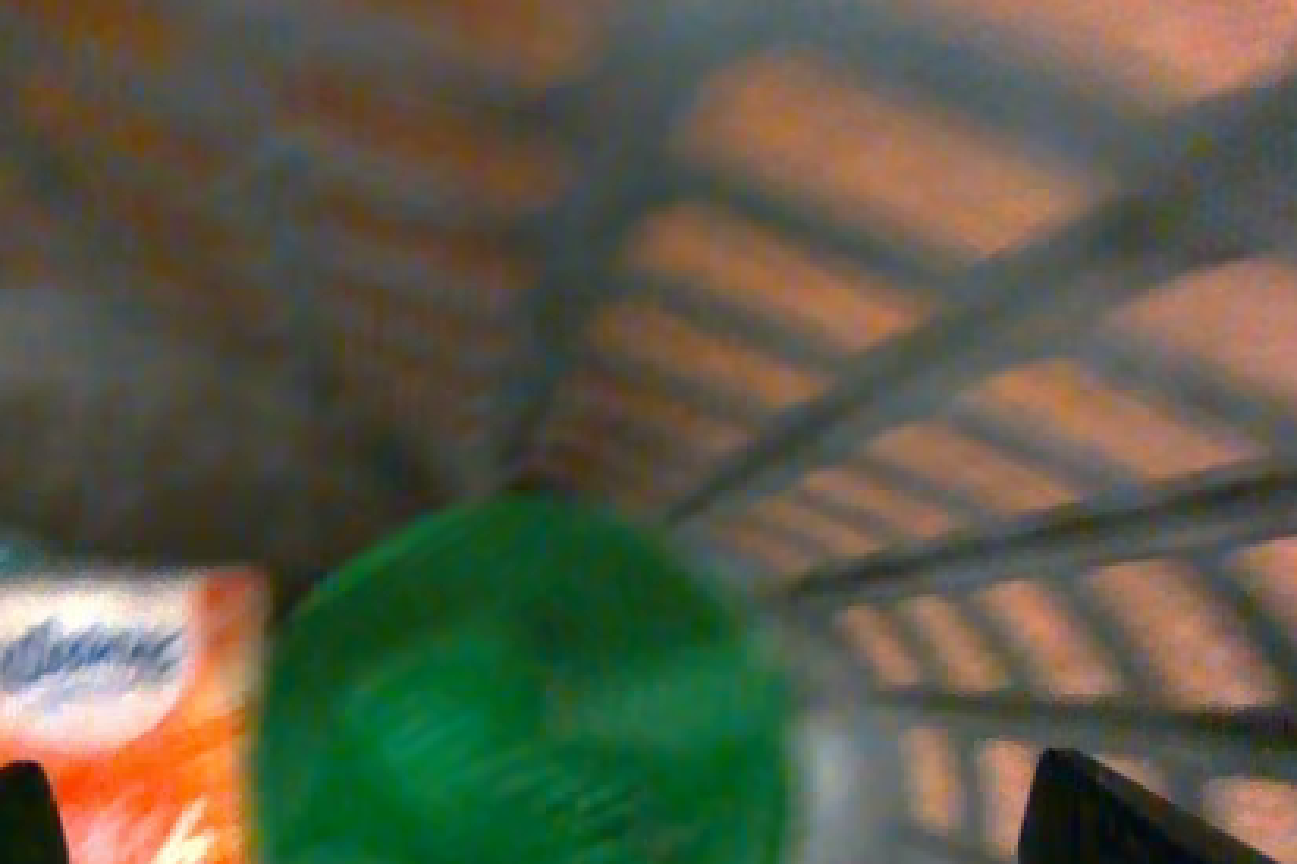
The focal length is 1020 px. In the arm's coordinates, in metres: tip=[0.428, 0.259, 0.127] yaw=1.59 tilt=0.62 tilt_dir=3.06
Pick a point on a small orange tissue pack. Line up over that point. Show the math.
Small orange tissue pack: pixel (83, 673)
Spot straight below the gripper: (501, 704)
Gap right in the image ≈ -0.066 m
Gap up in the image ≈ 0.009 m
Image right, in the arm's axes = (cos(yaw), sin(yaw)) = (cos(1.59), sin(1.59)) = (-0.019, 1.000)
Image up, in the arm's axes = (-sin(yaw), cos(yaw)) = (-1.000, -0.019)
Move = gap right × image right + gap up × image up = -0.066 × (-0.019, 1.000) + 0.009 × (-1.000, -0.019) = (-0.008, -0.066) m
New position = tip + move = (0.428, 0.259) + (-0.008, -0.066) = (0.420, 0.193) m
Distance to move = √((-0.008)² + (-0.066)²) = 0.066 m
Lined up to begin with (within 0.02 m)? 0.066 ≥ 0.02, so no
